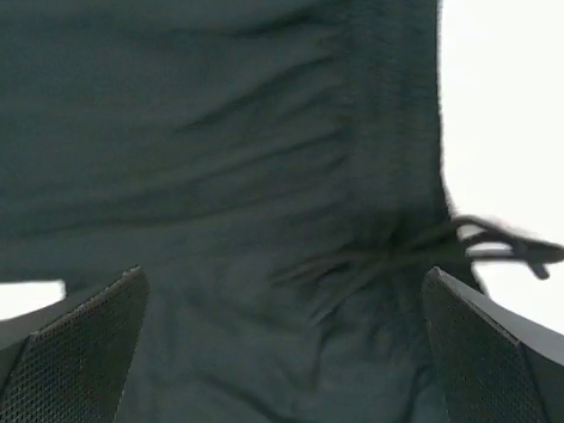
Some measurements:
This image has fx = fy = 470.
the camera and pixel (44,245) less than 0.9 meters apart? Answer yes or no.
yes
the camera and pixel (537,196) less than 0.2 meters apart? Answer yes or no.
no
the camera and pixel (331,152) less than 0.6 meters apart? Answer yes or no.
yes
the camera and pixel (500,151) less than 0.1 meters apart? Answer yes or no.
no
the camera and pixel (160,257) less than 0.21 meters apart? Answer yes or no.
no
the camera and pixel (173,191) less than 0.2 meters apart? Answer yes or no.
no
